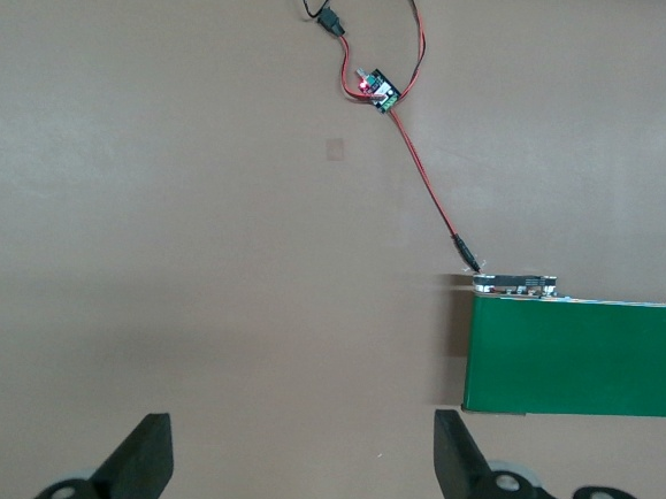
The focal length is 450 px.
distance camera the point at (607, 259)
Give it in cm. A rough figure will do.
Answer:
63 cm
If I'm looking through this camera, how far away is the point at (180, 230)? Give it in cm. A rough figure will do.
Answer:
60 cm
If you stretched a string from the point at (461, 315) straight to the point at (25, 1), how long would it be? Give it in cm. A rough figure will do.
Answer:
71 cm
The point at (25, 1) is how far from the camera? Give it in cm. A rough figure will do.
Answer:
57 cm
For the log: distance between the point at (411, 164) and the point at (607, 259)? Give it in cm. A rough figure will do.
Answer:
32 cm
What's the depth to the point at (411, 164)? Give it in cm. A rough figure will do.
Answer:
61 cm
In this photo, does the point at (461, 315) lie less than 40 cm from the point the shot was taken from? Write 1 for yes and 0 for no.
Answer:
0
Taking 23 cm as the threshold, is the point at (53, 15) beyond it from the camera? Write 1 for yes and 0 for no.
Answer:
1
